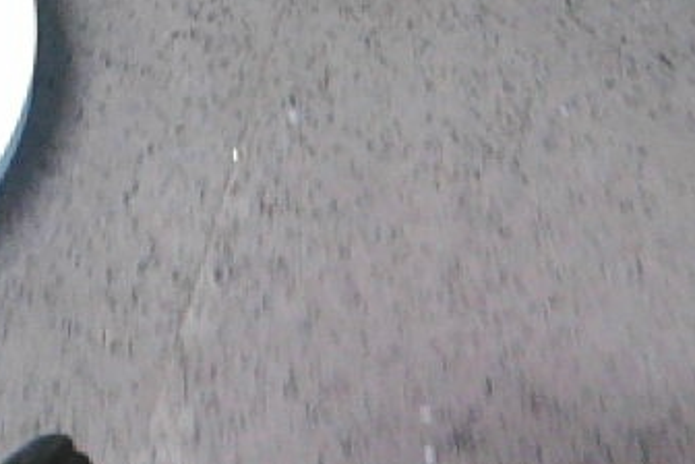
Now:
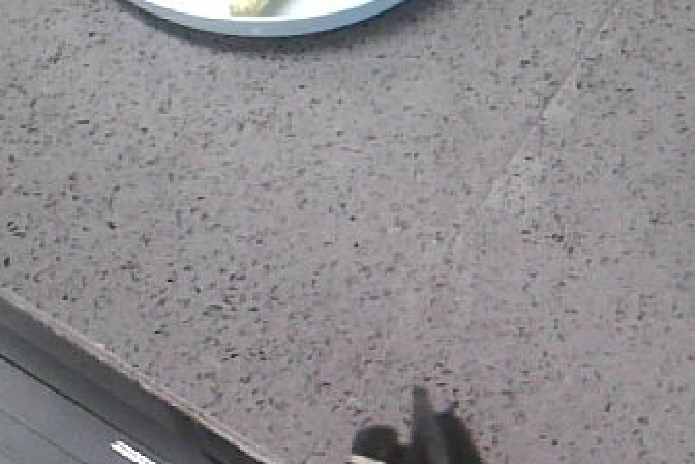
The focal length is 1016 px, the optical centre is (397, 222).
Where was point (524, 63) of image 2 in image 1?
[142, 266]
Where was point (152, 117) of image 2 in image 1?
out of view
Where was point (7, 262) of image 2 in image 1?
out of view
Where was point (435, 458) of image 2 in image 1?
on the gripper
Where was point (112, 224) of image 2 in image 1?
out of view
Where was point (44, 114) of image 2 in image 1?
out of view
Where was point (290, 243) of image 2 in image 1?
out of view
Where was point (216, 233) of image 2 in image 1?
out of view
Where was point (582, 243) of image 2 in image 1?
out of view
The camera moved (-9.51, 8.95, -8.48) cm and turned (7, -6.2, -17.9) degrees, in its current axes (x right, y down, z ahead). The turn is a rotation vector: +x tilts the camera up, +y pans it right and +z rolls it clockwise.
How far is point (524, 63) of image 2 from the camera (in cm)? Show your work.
Match in image 1: (142, 266)
Lens distortion: small
Without the rotation = (142, 266) rotated by (-7, 6.2, 17.9) degrees = (233, 324)
Disparity in x = 233 − 524 = -291 px
Pixels from centre = 233 − 397 = -164 px
Depth = (focal length × move right − pixels from centre × move ahead) ÷ disparity = (1016 × (-9.51) − (-164) × (-8.48)) ÷ (-291) = (-9662.16 − 1390.72) ÷ (-291) = -11052.88 ÷ (-291) = 38.0 cm
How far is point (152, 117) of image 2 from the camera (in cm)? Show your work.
Match in image 1: out of view, so can't triangulate
Depth by eye ≈ 36.5 cm
